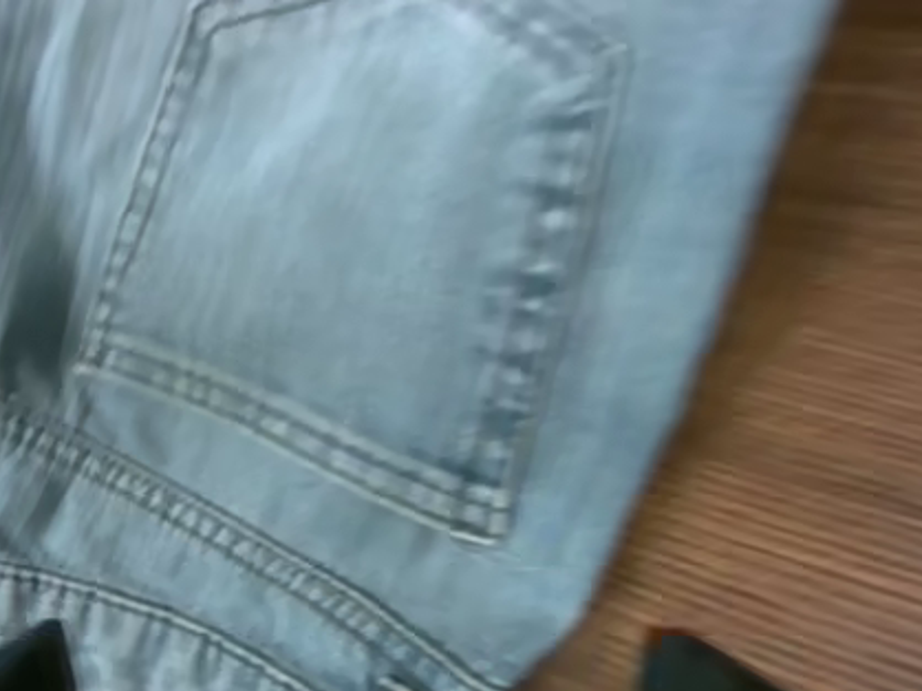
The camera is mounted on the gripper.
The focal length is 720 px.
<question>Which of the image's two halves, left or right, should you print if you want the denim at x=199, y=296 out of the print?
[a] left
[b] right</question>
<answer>b</answer>
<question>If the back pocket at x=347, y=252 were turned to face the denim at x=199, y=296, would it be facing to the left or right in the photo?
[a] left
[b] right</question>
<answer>a</answer>
